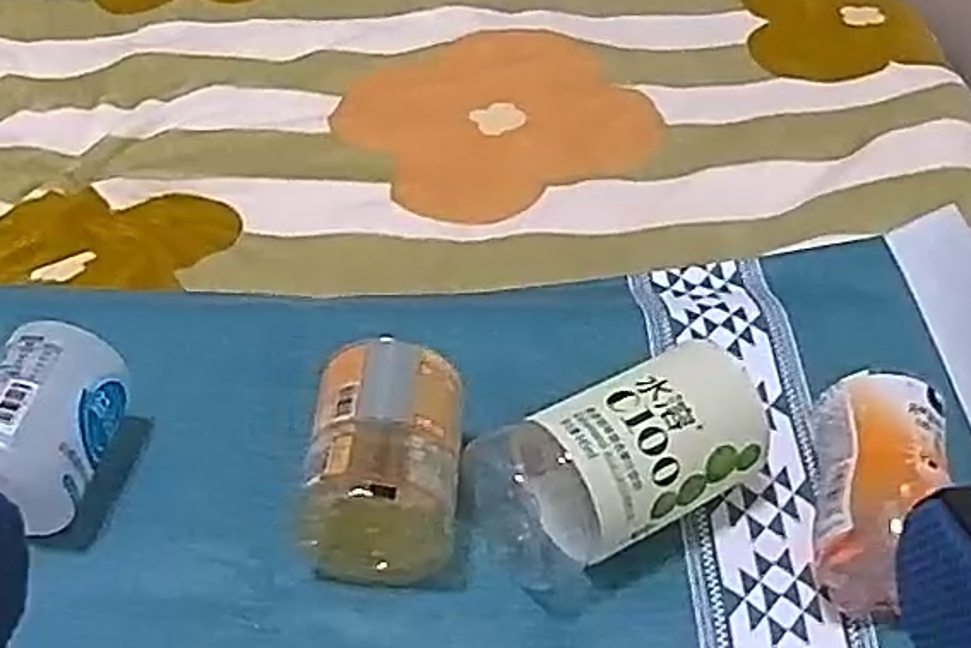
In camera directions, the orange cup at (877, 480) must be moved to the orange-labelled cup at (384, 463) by 0.181 metres to the left, 0.009 metres up and 0.013 metres forward.
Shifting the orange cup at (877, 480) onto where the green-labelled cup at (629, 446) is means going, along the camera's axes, 0.093 metres to the left, 0.014 metres up and 0.015 metres forward.
